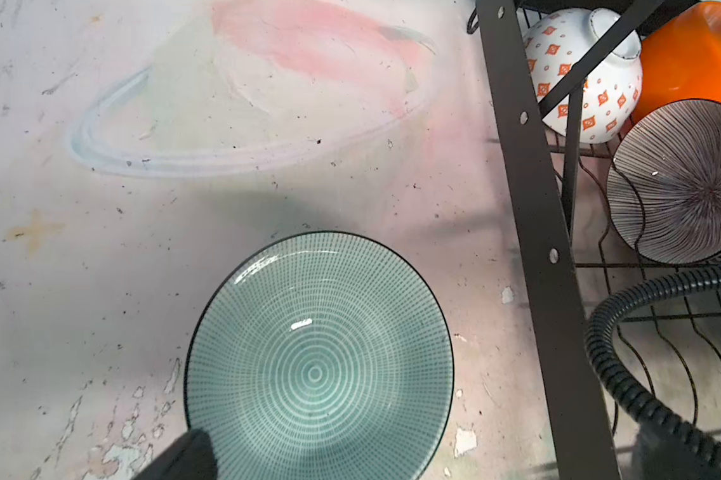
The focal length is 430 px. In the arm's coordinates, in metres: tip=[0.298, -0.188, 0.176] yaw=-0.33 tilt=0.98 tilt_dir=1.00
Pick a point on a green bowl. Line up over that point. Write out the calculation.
Green bowl: pixel (318, 362)
Where the gripper would land: (320, 440)
Error right in the picture: about -0.003 m
Error up in the picture: about 0.034 m
Picture right, in the arm's axes = (cos(yaw), sin(yaw)) = (cos(-0.33), sin(-0.33)) = (0.946, -0.324)
Picture up, in the arm's axes = (-sin(yaw), cos(yaw)) = (0.324, 0.946)
Move = error right * picture right + error up * picture up = -0.003 * (0.946, -0.324) + 0.034 * (0.324, 0.946) = (0.008, 0.033) m
Target = tip + move = (0.298, -0.188) + (0.008, 0.033) = (0.306, -0.155) m
Distance to move = sqrt(0.008^2 + 0.033^2) = 0.034 m
Lined up before the move (within 0.02 m)? 0.034 >= 0.02, so no
